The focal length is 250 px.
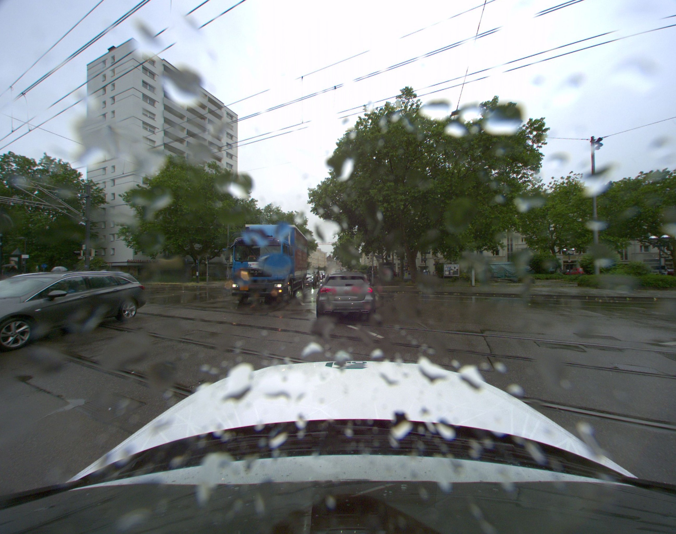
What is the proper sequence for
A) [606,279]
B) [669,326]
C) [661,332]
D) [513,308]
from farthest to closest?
[606,279]
[513,308]
[669,326]
[661,332]

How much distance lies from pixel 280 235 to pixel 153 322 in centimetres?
636

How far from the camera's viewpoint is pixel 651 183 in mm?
39552

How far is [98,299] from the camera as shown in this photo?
21.7 feet

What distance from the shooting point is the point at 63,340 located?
554 centimetres

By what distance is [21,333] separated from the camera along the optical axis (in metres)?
5.03

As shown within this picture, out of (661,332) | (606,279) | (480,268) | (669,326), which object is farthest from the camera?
(480,268)

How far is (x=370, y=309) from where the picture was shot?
705 cm

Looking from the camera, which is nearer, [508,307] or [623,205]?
[508,307]

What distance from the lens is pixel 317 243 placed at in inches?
2739

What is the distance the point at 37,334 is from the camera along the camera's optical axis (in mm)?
5299

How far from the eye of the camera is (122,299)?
736 centimetres

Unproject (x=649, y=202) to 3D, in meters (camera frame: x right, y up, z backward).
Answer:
(44.57, 9.09, -36.80)

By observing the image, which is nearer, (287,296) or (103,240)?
(287,296)

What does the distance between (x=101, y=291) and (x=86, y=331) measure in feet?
3.36

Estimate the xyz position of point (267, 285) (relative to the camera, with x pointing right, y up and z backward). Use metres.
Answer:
(-3.24, -0.85, -10.90)

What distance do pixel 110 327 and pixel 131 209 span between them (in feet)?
181

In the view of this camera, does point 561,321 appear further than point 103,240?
No

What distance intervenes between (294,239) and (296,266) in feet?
4.74

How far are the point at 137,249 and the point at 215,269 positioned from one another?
2184 centimetres

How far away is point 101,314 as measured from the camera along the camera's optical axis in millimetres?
6700

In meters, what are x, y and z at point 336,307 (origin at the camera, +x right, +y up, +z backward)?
(-0.19, -1.14, -6.92)

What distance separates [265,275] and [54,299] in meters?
6.18
